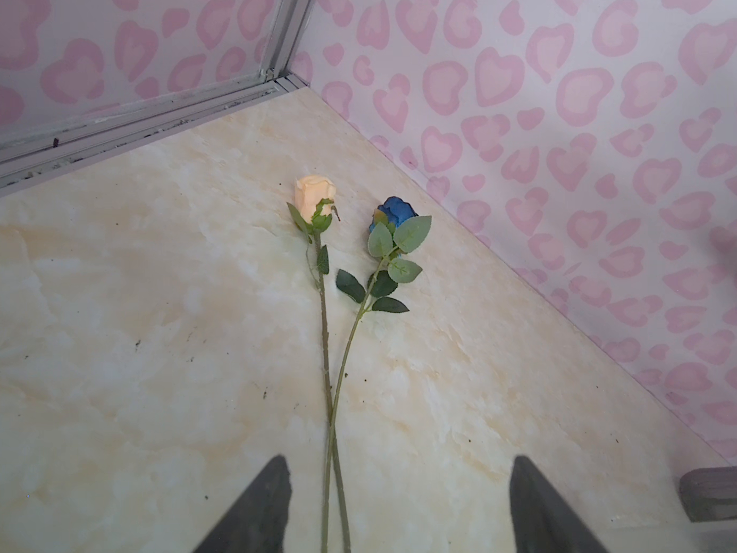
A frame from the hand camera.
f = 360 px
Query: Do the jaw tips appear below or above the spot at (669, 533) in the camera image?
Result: above
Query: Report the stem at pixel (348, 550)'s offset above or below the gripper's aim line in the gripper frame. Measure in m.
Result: 0.193 down
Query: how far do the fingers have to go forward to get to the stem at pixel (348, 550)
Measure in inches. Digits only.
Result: 3.3
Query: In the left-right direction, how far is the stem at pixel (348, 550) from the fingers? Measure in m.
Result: 0.033 to the left
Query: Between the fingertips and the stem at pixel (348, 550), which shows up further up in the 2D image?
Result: the fingertips
